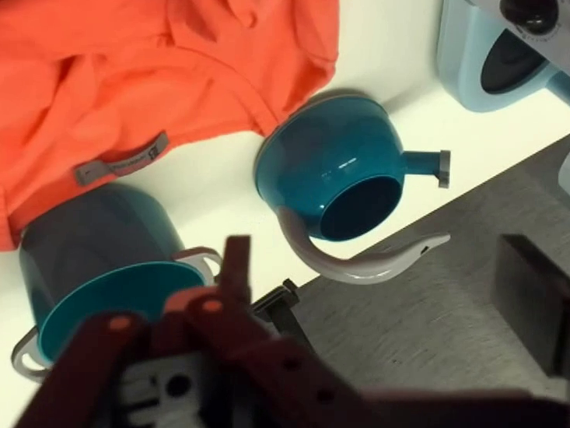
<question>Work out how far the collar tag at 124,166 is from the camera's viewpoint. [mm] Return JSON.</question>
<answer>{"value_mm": 377}</answer>
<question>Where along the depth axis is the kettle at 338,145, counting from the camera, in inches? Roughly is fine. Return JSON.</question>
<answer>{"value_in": 16}</answer>
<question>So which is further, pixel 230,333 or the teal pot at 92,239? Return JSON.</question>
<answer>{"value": "teal pot at 92,239"}</answer>
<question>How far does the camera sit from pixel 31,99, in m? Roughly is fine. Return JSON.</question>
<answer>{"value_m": 0.29}</answer>
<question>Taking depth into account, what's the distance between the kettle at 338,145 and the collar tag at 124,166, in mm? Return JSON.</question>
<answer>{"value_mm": 152}</answer>
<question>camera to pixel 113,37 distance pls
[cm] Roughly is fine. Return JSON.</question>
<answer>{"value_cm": 29}</answer>
